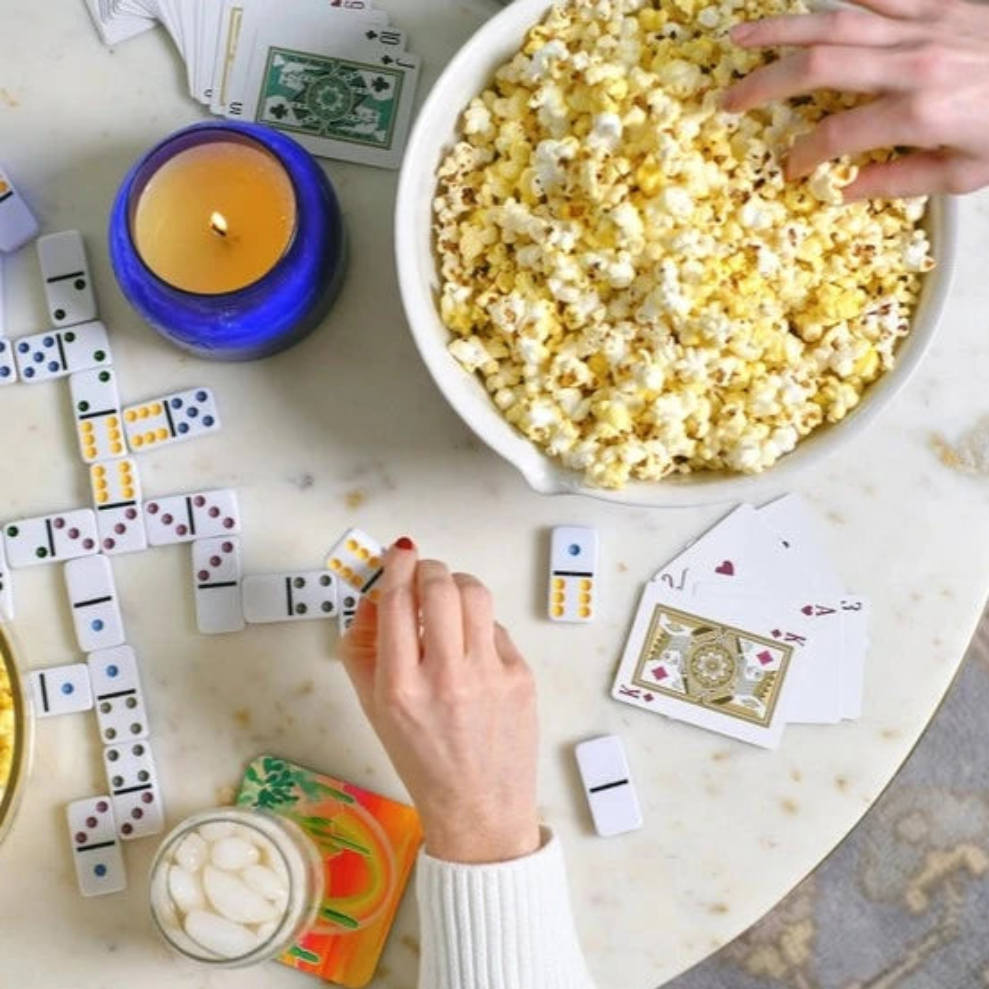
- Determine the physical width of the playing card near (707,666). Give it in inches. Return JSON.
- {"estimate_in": 2.6}
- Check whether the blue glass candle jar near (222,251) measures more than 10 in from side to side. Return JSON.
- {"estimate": false}
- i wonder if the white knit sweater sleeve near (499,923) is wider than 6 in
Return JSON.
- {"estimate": false}
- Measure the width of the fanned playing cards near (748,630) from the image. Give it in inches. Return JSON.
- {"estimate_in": 5.1}
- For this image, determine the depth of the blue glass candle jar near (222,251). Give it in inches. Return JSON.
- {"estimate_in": 37.4}
